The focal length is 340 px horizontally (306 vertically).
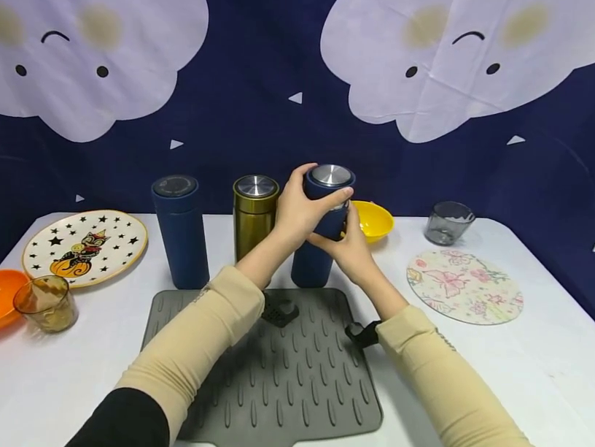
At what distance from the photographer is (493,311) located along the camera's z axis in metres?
0.609

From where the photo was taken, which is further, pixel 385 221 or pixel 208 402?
pixel 385 221

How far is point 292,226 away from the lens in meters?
0.405

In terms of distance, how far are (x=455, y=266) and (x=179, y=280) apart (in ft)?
1.635

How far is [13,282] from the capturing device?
1.594 ft

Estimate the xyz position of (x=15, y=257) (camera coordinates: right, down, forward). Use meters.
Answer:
(-0.506, 0.069, 0.550)

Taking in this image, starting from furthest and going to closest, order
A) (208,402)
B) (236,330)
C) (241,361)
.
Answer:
(241,361), (208,402), (236,330)

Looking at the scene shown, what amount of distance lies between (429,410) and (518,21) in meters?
0.596

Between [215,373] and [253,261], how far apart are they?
20.4cm

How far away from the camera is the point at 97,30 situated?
1.436 feet

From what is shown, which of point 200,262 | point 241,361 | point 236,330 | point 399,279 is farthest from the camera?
point 399,279

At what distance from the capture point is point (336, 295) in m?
0.589

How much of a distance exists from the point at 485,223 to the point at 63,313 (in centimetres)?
82.4

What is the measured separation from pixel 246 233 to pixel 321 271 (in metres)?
0.164

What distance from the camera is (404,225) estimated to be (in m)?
0.765

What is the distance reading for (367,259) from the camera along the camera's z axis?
481 mm

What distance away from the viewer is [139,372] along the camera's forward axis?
0.294m

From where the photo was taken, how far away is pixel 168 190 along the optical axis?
427 mm

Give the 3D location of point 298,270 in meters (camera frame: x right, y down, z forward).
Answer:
(0.000, 0.088, 0.589)

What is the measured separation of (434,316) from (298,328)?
0.713 feet

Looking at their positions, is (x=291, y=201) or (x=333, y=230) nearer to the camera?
(x=291, y=201)

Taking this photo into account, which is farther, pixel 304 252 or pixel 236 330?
pixel 304 252

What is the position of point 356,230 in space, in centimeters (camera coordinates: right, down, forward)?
(8.0, 1.0, 49.9)
